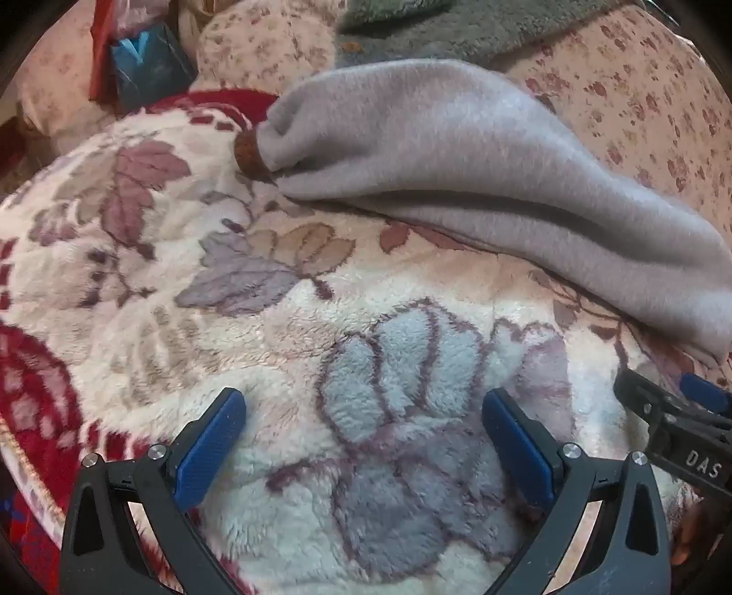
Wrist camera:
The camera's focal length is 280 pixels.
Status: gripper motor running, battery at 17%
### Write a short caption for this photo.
Gripper above a patterned plush blanket

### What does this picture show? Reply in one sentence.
A gripper with blue-padded fingers is held over a cream and red plush cloth with a leaf and flower pattern, with a piece of soft grey fabric lying across it.

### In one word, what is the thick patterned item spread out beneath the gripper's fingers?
Blanket

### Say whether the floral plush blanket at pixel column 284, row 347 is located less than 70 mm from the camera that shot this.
no

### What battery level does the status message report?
The battery is at 17%.

